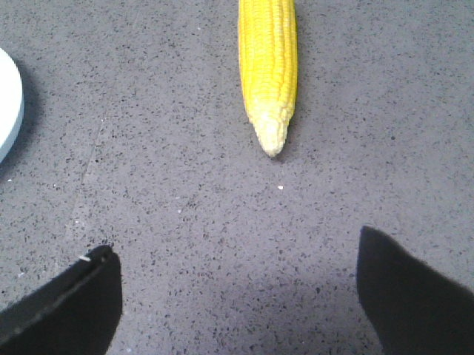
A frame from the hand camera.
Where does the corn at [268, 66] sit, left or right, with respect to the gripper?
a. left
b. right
b. right
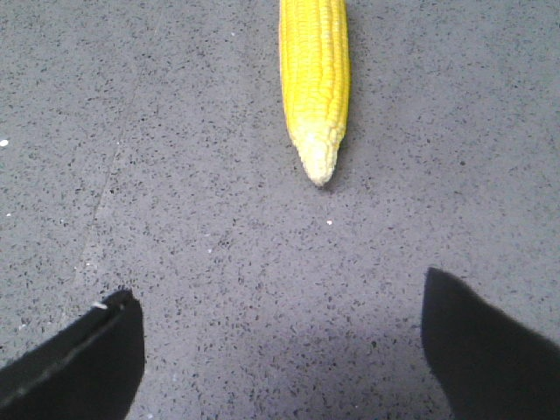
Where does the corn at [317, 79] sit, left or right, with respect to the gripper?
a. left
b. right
b. right
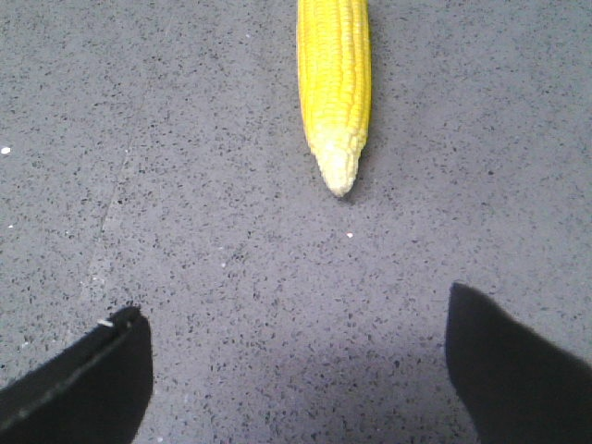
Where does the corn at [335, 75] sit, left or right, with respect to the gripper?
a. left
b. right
b. right
